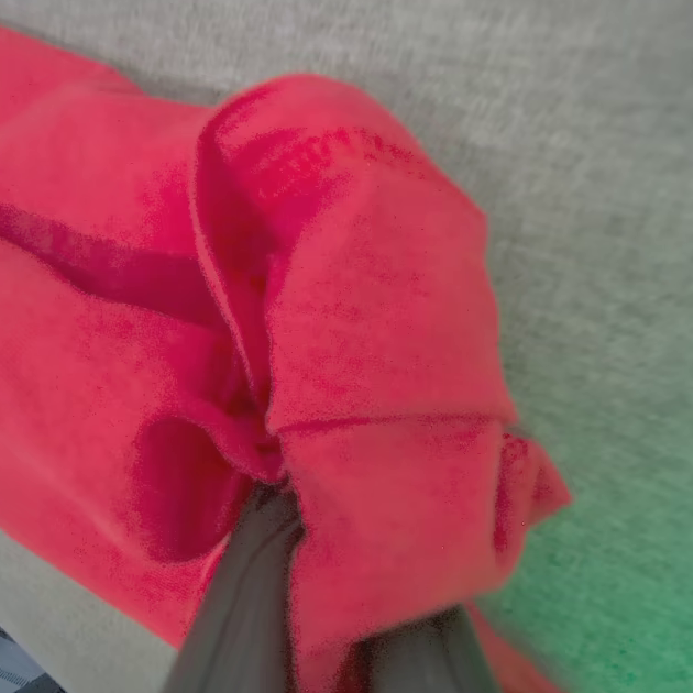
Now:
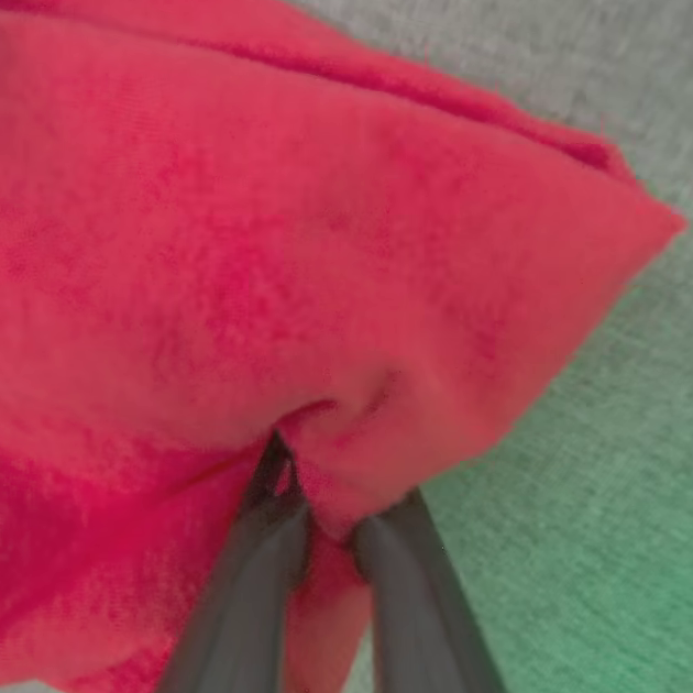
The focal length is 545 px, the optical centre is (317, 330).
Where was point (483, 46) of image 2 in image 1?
out of view
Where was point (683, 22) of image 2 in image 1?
out of view
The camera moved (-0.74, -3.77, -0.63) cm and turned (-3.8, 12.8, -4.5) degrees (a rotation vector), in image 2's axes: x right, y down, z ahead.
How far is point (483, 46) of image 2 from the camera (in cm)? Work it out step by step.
Same point in image 1: out of view, so can't triangulate
Depth ~ 9.2 cm
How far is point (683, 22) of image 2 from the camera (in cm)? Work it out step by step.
Same point in image 1: out of view, so can't triangulate
Depth ~ 8.6 cm
